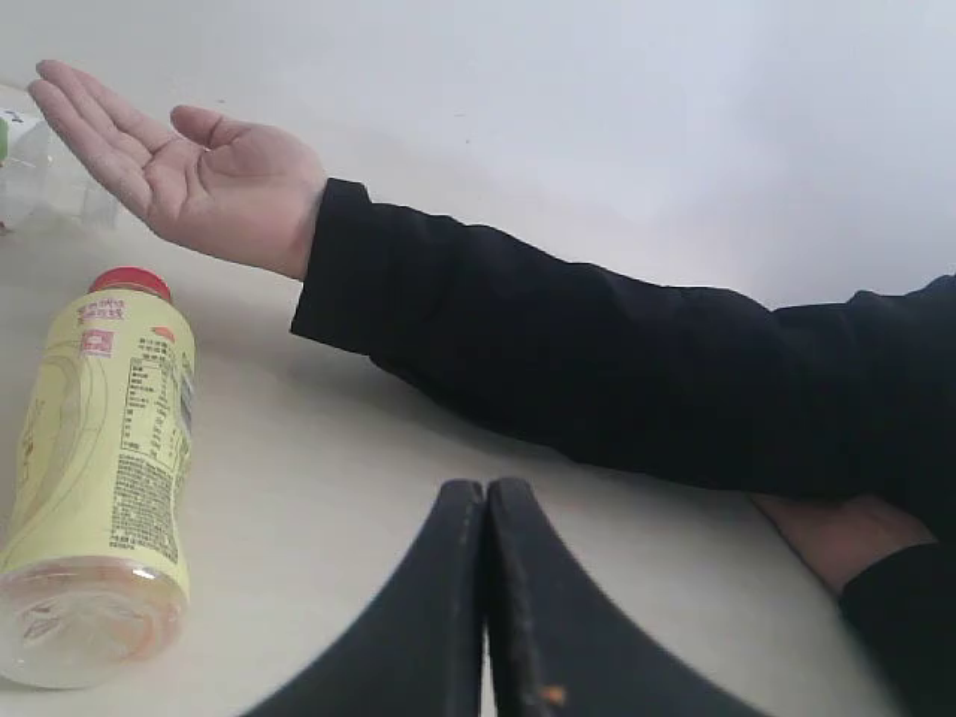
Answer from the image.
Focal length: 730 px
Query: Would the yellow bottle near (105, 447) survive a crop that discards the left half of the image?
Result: no
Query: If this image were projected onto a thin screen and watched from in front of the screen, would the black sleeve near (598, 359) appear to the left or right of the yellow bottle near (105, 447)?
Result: right
